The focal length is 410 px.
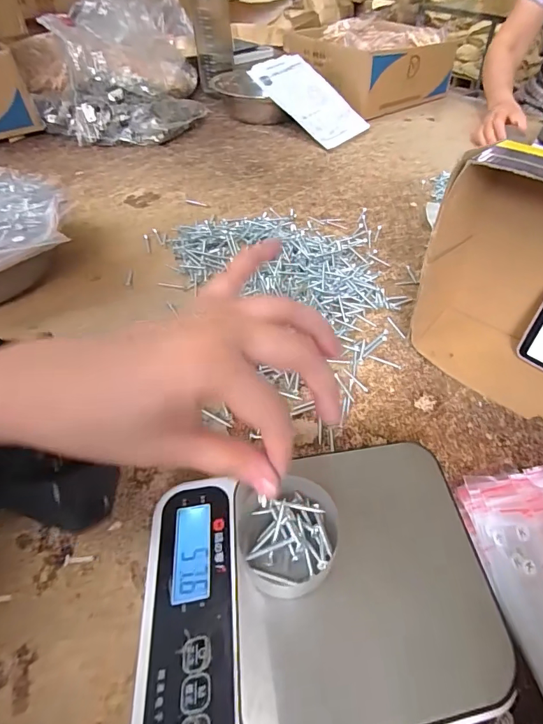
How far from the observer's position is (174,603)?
10.47 inches

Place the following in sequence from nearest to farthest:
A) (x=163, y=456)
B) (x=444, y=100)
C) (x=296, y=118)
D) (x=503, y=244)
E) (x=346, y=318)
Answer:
(x=163, y=456) < (x=503, y=244) < (x=346, y=318) < (x=296, y=118) < (x=444, y=100)

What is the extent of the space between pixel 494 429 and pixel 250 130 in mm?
728

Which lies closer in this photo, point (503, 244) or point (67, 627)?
point (67, 627)

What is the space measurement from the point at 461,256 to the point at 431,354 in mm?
102

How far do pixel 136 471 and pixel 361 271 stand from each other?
306mm

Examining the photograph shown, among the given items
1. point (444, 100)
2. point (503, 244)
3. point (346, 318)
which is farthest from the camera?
point (444, 100)

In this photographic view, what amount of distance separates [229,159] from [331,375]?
2.013 ft

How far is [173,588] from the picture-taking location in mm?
271

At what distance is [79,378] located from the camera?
0.191 meters

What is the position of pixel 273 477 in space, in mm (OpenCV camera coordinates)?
(5, 50, 208)

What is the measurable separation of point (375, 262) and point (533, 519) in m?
0.316

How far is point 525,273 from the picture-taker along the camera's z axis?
34.8 cm

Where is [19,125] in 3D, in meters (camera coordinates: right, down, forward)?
(-0.439, -0.440, 0.752)

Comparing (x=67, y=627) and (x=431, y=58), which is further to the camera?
(x=431, y=58)

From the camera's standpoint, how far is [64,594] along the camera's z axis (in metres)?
0.293

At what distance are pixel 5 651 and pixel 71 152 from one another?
0.743m

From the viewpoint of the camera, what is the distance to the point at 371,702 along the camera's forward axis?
8.65 inches

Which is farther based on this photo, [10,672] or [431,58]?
[431,58]

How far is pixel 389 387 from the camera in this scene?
369 millimetres

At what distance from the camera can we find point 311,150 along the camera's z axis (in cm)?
70.1

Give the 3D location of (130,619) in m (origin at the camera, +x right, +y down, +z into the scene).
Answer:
(-0.075, 0.142, 0.282)

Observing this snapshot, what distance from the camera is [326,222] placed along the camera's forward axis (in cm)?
54.6
